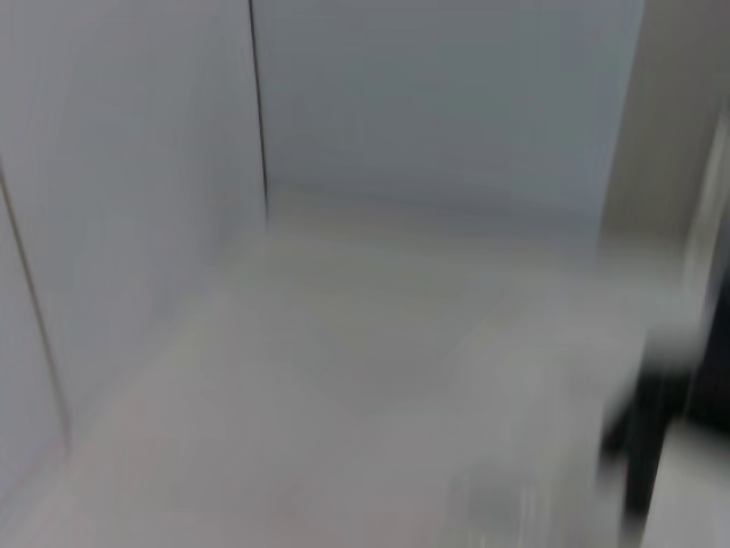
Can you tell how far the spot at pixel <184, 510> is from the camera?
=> 524 millimeters
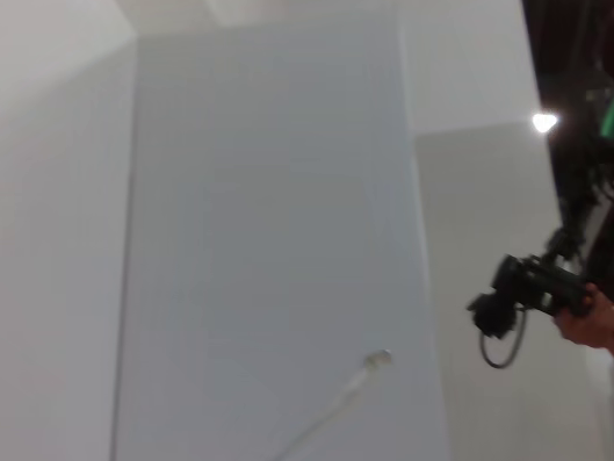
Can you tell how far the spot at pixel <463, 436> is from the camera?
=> 1874 millimeters
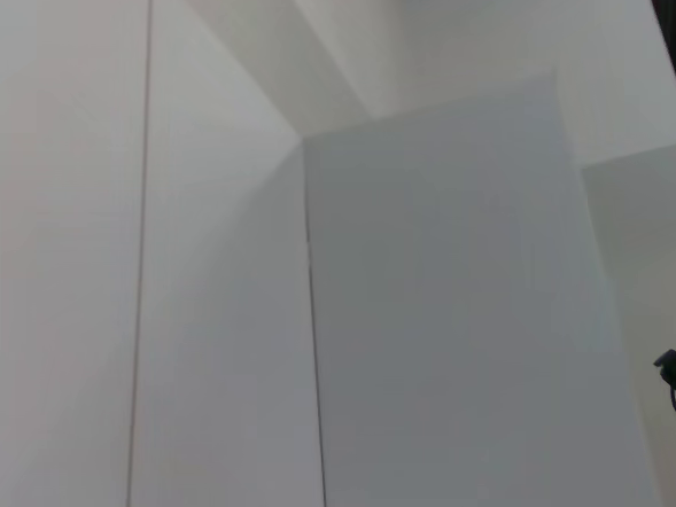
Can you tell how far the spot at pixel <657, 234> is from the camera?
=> 1980 millimeters
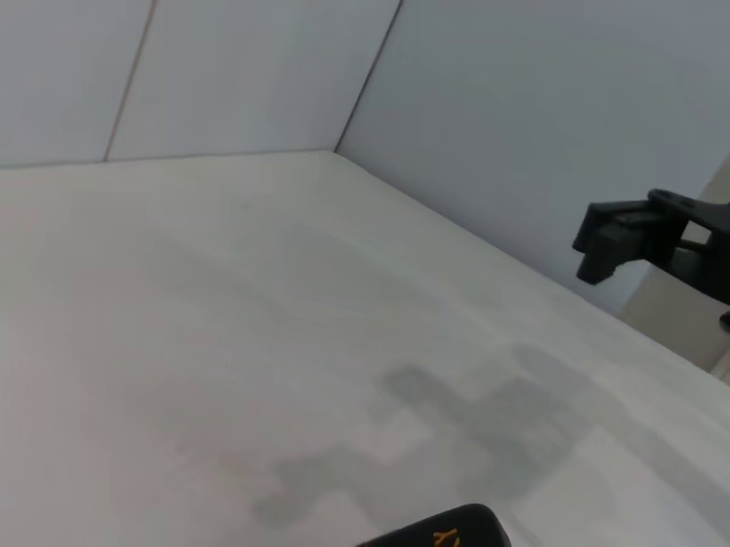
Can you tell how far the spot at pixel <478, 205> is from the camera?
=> 826 millimeters
